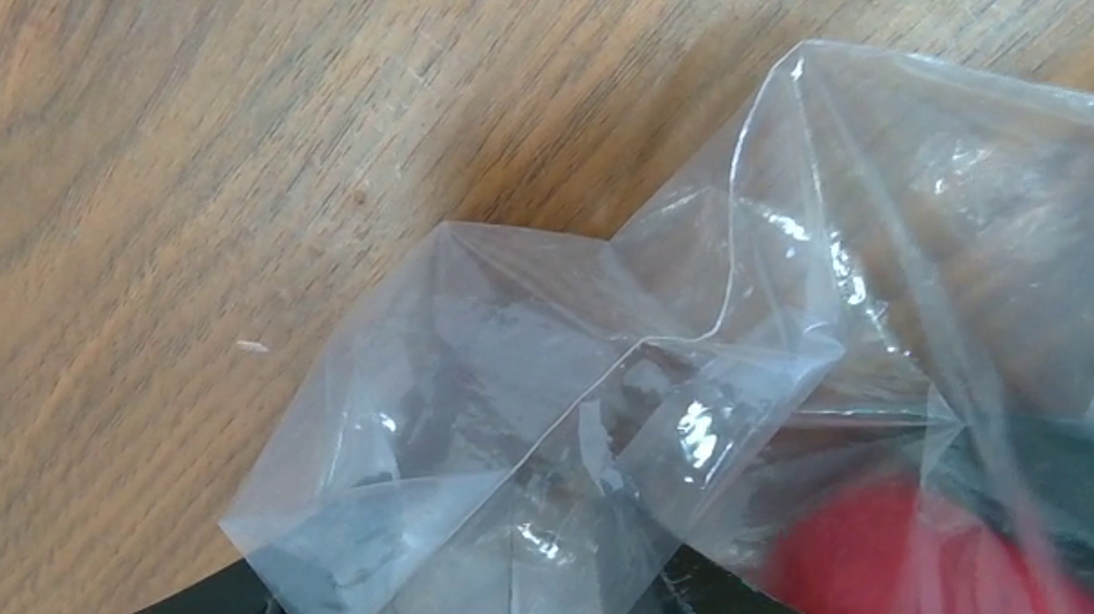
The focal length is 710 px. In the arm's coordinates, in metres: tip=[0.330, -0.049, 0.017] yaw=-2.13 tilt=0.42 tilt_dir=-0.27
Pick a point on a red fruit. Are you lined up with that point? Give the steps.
Red fruit: at (893, 566)
Where the gripper would land: (494, 493)
Offset right in the picture ≈ 0.073 m
Offset up in the picture ≈ 0.007 m (measured parallel to the ground, though from here the point appears below the landing spot)
Picture right, in the arm's axes = (cos(yaw), sin(yaw)) = (cos(-2.13), sin(-2.13)) = (-0.531, -0.848)
Picture up, in the arm's axes = (-sin(yaw), cos(yaw)) = (0.848, -0.531)
Move = offset right × picture right + offset up × picture up = 0.073 × (-0.531, -0.848) + 0.007 × (0.848, -0.531) = (-0.033, -0.066) m
New position = tip + move = (0.330, -0.049) + (-0.033, -0.066) = (0.297, -0.115) m
Distance to move = √((-0.033)² + (-0.066)²) = 0.074 m
Lined up (within 0.02 m)? 0.074 ≥ 0.02, so no
